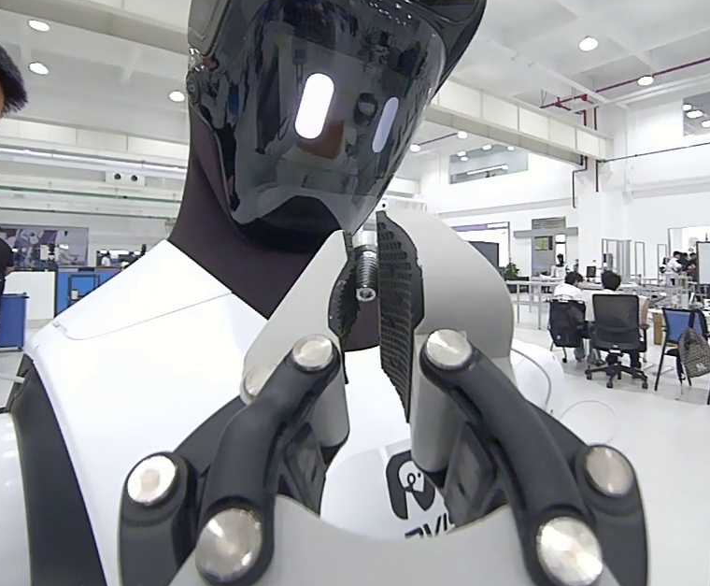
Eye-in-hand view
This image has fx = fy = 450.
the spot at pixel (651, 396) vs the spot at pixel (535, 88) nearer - the spot at pixel (651, 396)
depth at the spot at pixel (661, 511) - 7.0 feet
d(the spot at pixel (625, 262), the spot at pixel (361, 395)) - 22.6 feet
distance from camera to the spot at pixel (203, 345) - 0.8 feet
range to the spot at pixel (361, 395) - 0.8 feet
